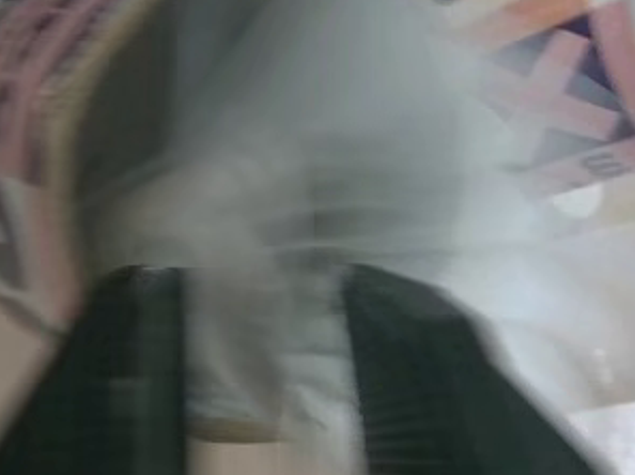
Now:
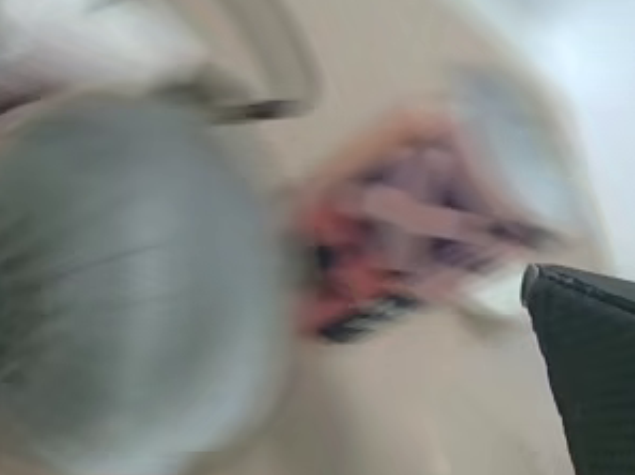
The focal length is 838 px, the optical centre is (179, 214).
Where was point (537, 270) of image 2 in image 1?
on the gripper
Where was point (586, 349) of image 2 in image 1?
on the gripper
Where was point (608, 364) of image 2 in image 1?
on the gripper
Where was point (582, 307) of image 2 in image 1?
on the gripper
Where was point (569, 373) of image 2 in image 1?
on the gripper
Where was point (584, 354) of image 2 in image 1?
on the gripper
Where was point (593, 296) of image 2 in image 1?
on the gripper
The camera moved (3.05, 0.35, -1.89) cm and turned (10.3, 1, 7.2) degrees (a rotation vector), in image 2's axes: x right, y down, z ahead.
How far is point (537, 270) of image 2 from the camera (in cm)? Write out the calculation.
Match in image 1: it moves with the camera, so can't triangulate
Depth by eye ≈ 10.4 cm
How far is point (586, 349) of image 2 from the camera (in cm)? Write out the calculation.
Match in image 1: it moves with the camera, so can't triangulate
Depth by eye ≈ 9.0 cm
